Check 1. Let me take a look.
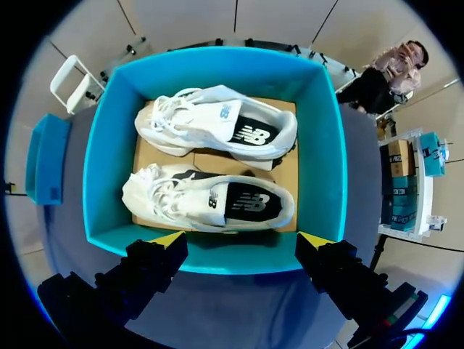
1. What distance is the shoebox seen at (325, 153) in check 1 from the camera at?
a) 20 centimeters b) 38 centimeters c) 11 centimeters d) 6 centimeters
a)
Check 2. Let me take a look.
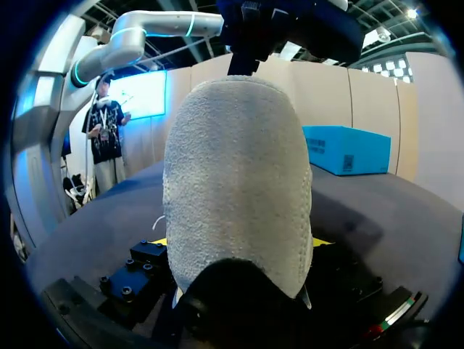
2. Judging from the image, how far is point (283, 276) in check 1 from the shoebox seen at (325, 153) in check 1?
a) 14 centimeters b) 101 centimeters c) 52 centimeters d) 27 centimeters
d)
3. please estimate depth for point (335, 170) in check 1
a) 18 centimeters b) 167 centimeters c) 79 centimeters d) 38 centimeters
a)
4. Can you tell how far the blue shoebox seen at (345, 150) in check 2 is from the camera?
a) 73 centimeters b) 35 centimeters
b)
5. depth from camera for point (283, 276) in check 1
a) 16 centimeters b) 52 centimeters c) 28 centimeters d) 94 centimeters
c)
